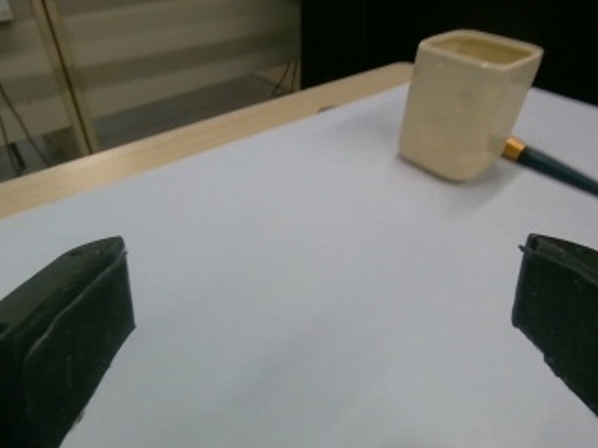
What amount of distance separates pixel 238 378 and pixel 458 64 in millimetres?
278

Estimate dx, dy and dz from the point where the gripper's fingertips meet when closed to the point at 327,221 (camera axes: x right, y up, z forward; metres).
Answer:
(0.018, 0.009, 0.212)

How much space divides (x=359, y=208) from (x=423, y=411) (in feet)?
0.559

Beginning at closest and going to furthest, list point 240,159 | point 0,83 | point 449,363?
point 449,363, point 240,159, point 0,83

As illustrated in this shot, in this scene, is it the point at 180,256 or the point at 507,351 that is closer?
the point at 507,351

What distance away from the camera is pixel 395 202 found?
34.9cm

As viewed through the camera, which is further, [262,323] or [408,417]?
[262,323]

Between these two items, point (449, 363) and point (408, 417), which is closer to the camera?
point (408, 417)

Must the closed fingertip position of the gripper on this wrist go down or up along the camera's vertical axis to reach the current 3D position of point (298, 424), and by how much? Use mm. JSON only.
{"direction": "down", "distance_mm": 94}

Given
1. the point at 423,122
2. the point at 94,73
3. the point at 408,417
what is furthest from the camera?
the point at 94,73

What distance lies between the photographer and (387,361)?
23.2cm

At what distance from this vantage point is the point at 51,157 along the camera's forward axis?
1.460 meters

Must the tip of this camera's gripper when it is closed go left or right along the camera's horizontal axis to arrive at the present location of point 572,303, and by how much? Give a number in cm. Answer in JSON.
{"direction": "right", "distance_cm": 4.7}

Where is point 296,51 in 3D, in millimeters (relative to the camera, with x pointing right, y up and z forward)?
(-14, 794, 1853)

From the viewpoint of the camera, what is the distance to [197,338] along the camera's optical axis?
0.772 feet

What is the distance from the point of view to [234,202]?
1.107ft

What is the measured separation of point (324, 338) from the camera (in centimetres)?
24.1

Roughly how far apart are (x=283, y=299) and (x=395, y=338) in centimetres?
7.2

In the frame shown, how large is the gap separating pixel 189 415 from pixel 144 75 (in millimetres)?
1466

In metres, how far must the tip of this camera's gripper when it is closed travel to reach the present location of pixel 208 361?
0.143

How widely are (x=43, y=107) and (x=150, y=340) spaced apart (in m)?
1.317

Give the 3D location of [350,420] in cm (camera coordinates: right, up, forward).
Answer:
(2.6, -9.9, 20.4)

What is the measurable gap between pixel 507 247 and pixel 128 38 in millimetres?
1401

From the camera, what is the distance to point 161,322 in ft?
0.794

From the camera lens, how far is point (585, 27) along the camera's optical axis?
0.816 m

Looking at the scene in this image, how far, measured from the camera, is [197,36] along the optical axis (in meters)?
1.486

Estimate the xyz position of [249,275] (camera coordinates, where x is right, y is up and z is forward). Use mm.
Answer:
(-34, -35, 276)
